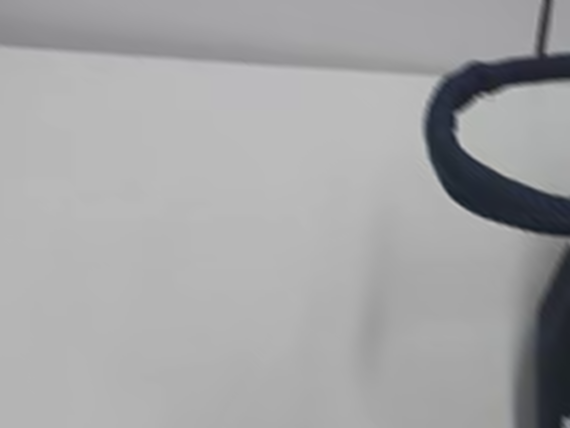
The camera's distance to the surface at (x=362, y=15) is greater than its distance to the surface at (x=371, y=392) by 23.5 centimeters.
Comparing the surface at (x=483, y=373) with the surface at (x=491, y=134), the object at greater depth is the surface at (x=491, y=134).
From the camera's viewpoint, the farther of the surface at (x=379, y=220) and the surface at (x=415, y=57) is the surface at (x=415, y=57).
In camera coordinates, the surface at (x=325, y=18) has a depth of 76.3 centimeters.
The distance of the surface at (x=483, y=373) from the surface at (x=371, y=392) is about 5.7 centimeters.
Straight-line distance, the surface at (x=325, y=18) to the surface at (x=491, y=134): 15.5 centimeters.
